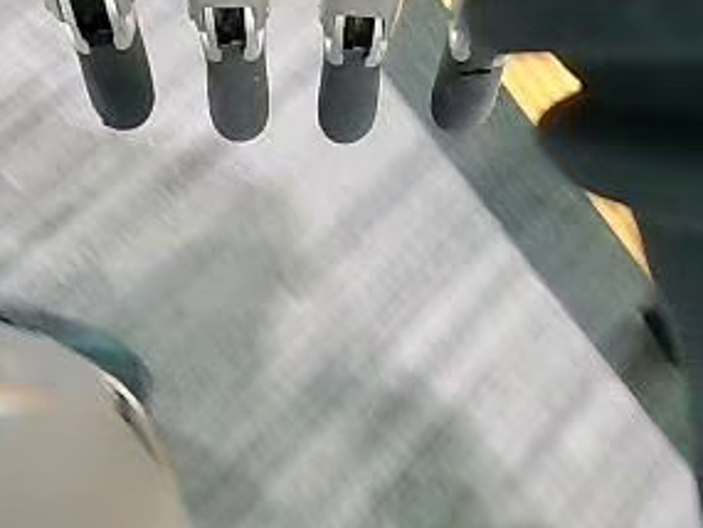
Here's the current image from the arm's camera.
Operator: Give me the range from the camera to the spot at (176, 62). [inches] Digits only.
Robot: 20.7
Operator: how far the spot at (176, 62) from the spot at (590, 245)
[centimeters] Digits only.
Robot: 37.1
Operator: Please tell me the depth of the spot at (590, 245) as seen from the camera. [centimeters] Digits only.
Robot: 64.1
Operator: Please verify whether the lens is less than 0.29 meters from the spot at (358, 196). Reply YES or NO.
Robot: NO.
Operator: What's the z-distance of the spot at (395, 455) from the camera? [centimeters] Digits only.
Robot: 56.4
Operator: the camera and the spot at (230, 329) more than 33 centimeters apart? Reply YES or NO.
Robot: YES.
